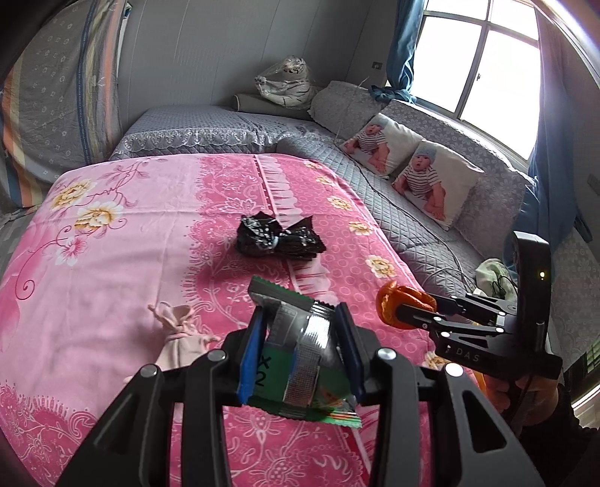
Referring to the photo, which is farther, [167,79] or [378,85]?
[378,85]

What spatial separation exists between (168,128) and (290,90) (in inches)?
47.63

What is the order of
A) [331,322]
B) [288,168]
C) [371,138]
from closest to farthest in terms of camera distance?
[331,322] < [288,168] < [371,138]

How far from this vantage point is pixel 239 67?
1.503 metres

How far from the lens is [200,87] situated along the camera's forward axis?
4.920 ft

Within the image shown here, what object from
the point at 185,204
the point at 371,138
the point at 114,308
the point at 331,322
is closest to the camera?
the point at 331,322

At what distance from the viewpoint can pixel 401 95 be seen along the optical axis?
1.267 m

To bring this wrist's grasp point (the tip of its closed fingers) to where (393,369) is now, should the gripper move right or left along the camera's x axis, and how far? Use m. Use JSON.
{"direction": "right", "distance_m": 0.032}

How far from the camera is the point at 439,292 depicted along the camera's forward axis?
564 millimetres

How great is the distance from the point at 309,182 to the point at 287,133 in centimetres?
102.9

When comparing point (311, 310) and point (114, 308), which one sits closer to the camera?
point (311, 310)

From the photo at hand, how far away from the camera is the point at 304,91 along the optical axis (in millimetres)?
1715

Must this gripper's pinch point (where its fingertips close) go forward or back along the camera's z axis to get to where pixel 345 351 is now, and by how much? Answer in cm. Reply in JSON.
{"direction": "back", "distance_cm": 4.1}

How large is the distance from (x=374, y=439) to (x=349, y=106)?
77.12 inches

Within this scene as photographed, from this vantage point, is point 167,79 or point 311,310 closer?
point 311,310

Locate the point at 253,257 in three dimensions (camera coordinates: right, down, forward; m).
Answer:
(-0.061, 0.003, 0.299)

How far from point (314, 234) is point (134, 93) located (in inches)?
85.66

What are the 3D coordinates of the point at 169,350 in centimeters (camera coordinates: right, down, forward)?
(-10.8, 8.0, 15.7)

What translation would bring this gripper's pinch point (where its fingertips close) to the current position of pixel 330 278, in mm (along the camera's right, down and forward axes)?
(39, -4, 169)

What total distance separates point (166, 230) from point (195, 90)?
201.5 cm

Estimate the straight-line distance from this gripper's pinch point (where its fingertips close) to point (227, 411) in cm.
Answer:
11.9

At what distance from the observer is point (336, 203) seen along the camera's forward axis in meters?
0.438

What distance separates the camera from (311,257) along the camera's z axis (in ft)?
1.022

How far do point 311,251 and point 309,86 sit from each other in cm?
210.7

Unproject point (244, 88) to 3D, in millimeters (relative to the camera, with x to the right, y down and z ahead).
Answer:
(-515, -1529, 1676)

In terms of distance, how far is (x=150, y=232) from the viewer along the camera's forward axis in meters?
0.274

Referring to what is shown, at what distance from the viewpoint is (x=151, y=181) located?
355 mm
